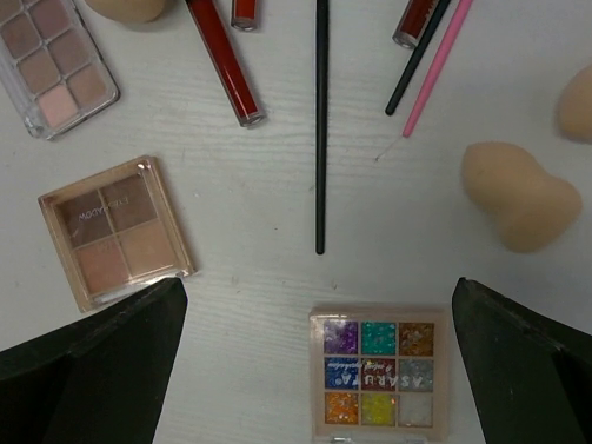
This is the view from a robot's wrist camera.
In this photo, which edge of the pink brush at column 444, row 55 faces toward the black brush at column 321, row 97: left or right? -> Left.
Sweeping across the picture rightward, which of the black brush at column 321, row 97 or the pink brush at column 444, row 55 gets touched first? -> The black brush.
